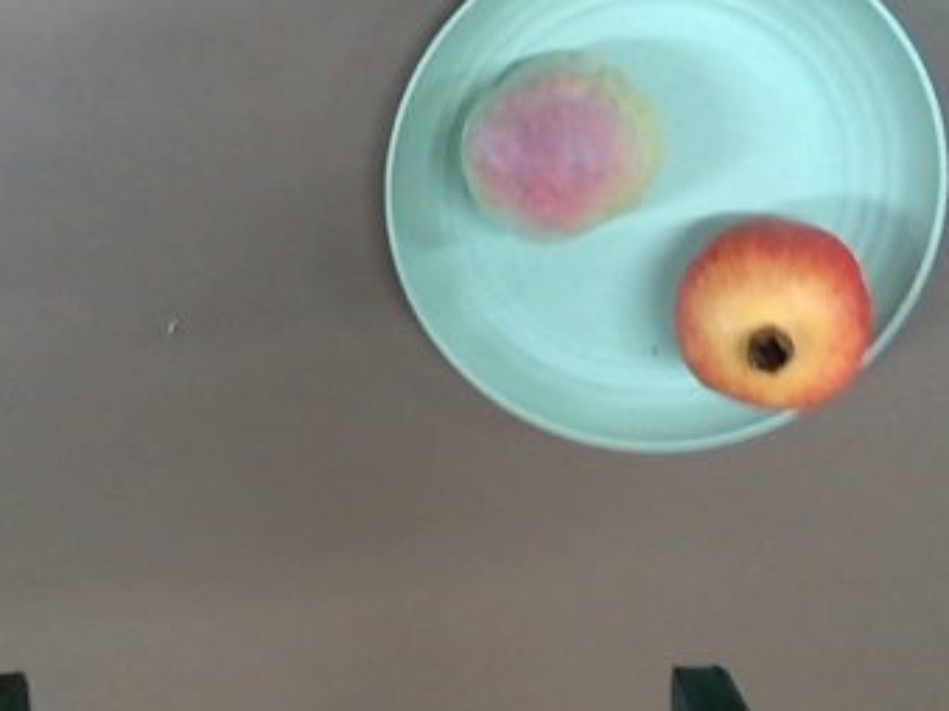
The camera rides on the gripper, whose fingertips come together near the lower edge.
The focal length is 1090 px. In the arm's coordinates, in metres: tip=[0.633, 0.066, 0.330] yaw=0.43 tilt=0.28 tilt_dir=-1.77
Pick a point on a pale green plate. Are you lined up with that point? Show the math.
Pale green plate: at (754, 79)
Spot straight below the gripper: (506, 212)
Gap right in the picture ≈ 0.097 m
Gap up in the picture ≈ 0.043 m
Picture right, in the arm's axes = (cos(yaw), sin(yaw)) = (cos(0.43), sin(0.43)) = (0.909, 0.417)
Picture up, in the arm's axes = (-sin(yaw), cos(yaw)) = (-0.417, 0.909)
Move = gap right · picture right + gap up · picture up = 0.097 · (0.909, 0.417) + 0.043 · (-0.417, 0.909) = (0.070, 0.080) m
New position = tip + move = (0.633, 0.066) + (0.070, 0.080) = (0.703, 0.146) m
Distance to move = √(0.070² + 0.080²) = 0.106 m
Lined up (within 0.02 m)? 0.106 ≥ 0.02, so no
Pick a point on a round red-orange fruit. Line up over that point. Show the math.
Round red-orange fruit: at (774, 314)
Spot straight below the gripper: (506, 212)
Gap right in the picture ≈ 0.101 m
Gap up in the picture ≈ -0.033 m
Picture right, in the arm's axes = (cos(yaw), sin(yaw)) = (cos(0.43), sin(0.43)) = (0.909, 0.417)
Picture up, in the arm's axes = (-sin(yaw), cos(yaw)) = (-0.417, 0.909)
Move = gap right · picture right + gap up · picture up = 0.101 · (0.909, 0.417) + (-0.033) · (-0.417, 0.909) = (0.106, 0.012) m
New position = tip + move = (0.633, 0.066) + (0.106, 0.012) = (0.739, 0.078) m
Distance to move = √(0.106² + 0.012²) = 0.107 m
Lined up before the move (within 0.02 m)? 0.107 ≥ 0.02, so no
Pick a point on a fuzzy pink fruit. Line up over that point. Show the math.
Fuzzy pink fruit: at (558, 146)
Spot straight below the gripper: (506, 212)
Gap right in the picture ≈ 0.020 m
Gap up in the picture ≈ 0.027 m
Picture right, in the arm's axes = (cos(yaw), sin(yaw)) = (cos(0.43), sin(0.43)) = (0.909, 0.417)
Picture up, in the arm's axes = (-sin(yaw), cos(yaw)) = (-0.417, 0.909)
Move = gap right · picture right + gap up · picture up = 0.020 · (0.909, 0.417) + 0.027 · (-0.417, 0.909) = (0.007, 0.033) m
New position = tip + move = (0.633, 0.066) + (0.007, 0.033) = (0.640, 0.099) m
Distance to move = √(0.007² + 0.033²) = 0.034 m
Lined up before the move (within 0.02 m)? 0.034 ≥ 0.02, so no
